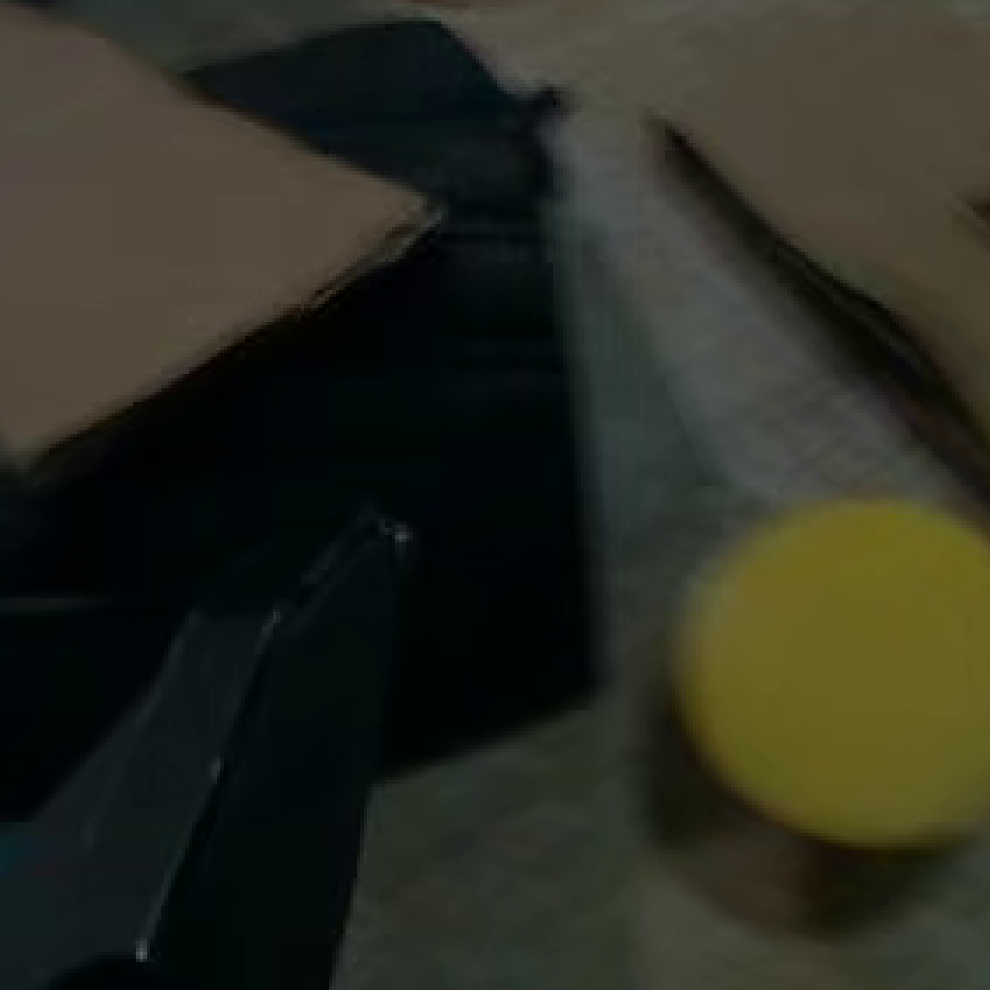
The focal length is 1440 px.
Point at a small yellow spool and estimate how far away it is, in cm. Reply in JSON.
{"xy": [869, 669], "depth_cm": 12.3}
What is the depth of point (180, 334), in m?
0.127
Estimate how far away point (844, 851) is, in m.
0.128
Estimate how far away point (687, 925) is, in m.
0.126
